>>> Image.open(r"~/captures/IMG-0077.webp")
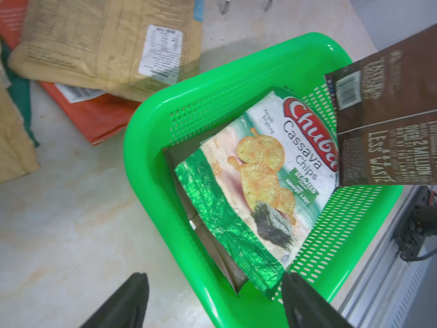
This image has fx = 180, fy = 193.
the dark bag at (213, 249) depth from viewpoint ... 219 mm
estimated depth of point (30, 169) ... 159 mm
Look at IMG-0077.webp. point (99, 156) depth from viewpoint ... 220 mm
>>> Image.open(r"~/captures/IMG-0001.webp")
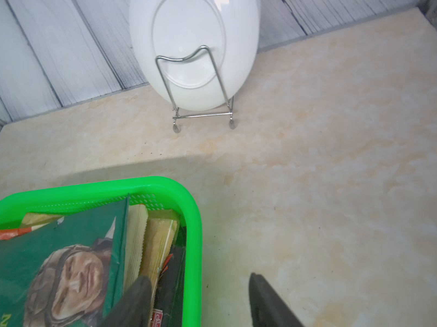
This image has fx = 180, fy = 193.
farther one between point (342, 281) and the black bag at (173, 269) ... point (342, 281)
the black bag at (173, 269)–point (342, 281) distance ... 195 mm
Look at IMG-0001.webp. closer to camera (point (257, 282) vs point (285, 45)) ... point (257, 282)
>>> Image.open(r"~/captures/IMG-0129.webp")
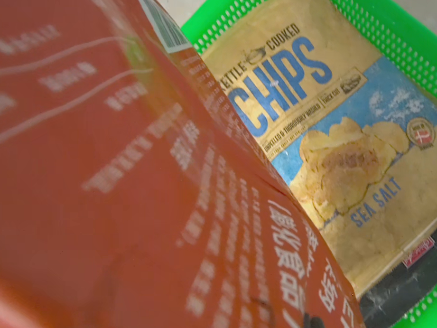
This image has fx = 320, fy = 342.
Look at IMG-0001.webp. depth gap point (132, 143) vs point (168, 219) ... 163 mm
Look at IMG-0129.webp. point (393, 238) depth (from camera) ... 261 mm
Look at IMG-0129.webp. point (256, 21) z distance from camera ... 341 mm
